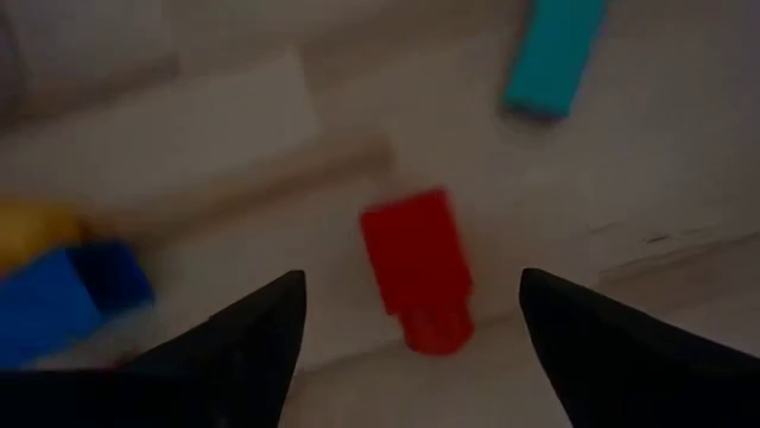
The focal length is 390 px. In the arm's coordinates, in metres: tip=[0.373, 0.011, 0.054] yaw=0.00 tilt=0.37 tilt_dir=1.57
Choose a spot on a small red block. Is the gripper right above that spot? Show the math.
Small red block: at (415, 272)
Spot straight below the gripper: (412, 274)
Gap right in the image ~ 0.001 m
Gap up in the image ~ 0.001 m
Image right, in the arm's axes = (cos(yaw), sin(yaw)) = (cos(0.00), sin(0.00)) = (1.000, 0.000)
Image up, in the arm's axes = (-sin(yaw), cos(yaw)) = (0.000, 1.000)
Move = gap right * image right + gap up * image up = 0.001 * (1.000, 0.000) + 0.001 * (0.000, 1.000) = (0.001, 0.001) m
Goal = tip + move = (0.373, 0.011) + (0.001, 0.001) = (0.374, 0.012) m
Distance to move = sqrt(0.001**2 + 0.001**2) = 0.001 m
Lined up (within 0.02 m)? 0.001 < 0.02, so yes
